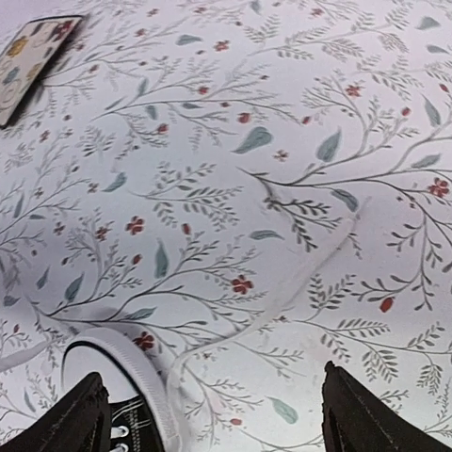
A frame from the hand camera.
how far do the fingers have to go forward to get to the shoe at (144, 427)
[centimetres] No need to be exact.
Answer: 5
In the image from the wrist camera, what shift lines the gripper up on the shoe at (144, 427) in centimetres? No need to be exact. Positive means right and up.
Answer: (-5, -12)
